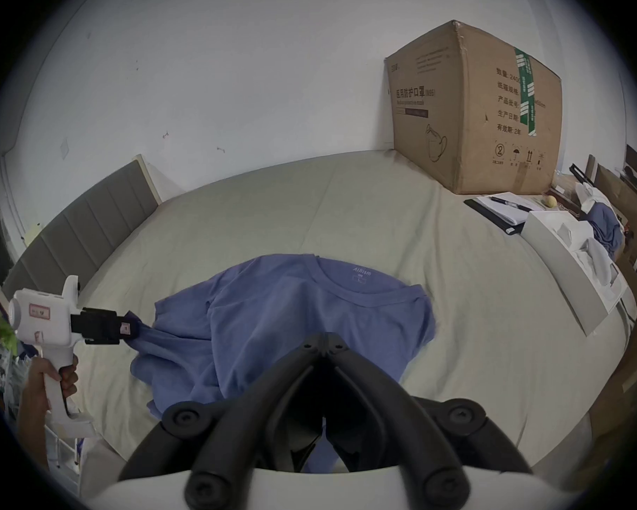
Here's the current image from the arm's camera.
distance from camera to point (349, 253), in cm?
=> 34.7
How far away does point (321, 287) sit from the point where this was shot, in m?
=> 0.271
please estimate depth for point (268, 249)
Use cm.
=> 39.7
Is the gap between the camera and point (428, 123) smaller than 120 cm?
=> Yes.
